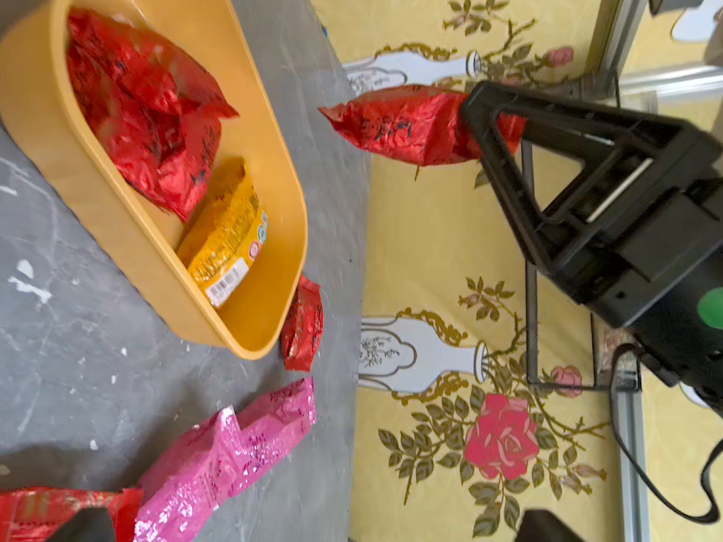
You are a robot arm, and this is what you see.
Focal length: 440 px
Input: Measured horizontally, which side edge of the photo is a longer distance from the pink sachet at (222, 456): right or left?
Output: Right.
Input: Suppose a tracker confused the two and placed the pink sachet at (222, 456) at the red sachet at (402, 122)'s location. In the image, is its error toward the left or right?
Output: Right.
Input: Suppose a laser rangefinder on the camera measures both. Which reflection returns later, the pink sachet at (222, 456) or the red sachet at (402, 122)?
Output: The pink sachet.
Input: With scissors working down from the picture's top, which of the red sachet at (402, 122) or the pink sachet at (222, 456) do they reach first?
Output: The red sachet.
